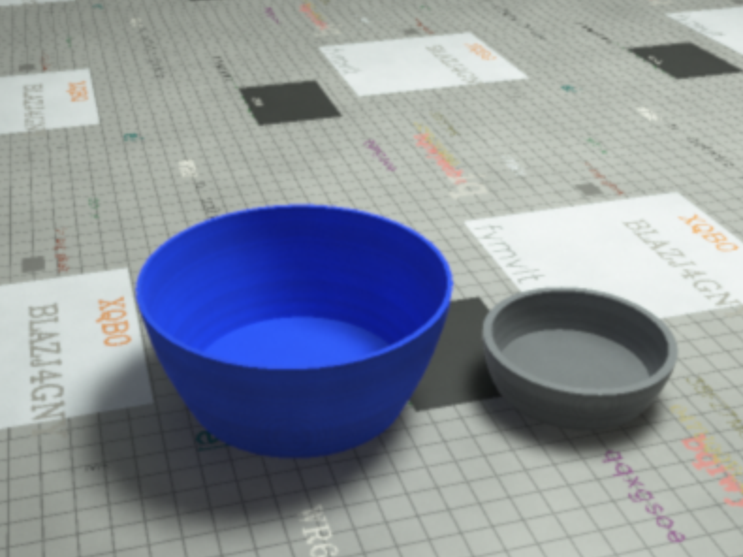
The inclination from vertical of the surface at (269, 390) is 10 deg.
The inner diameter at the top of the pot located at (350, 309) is 10.3 centimeters.
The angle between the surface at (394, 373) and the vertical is 11 deg.
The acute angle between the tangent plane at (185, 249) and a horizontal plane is 83 deg.
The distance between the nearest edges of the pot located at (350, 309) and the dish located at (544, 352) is 1.8 centimeters.
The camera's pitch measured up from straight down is 59 deg.
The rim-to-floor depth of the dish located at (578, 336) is 1.6 centimeters.
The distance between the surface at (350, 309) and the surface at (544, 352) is 7.6 centimeters.
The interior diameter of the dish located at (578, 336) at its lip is 6.2 centimeters.
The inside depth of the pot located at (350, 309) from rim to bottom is 4.3 centimeters.
